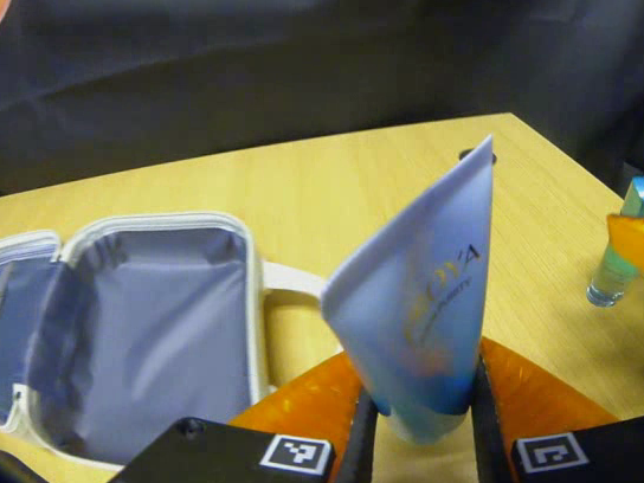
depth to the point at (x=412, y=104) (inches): 19.6
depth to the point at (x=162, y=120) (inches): 19.4
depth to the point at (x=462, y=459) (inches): 8.2
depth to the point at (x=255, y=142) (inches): 20.9
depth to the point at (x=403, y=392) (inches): 3.9
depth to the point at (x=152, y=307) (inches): 13.0
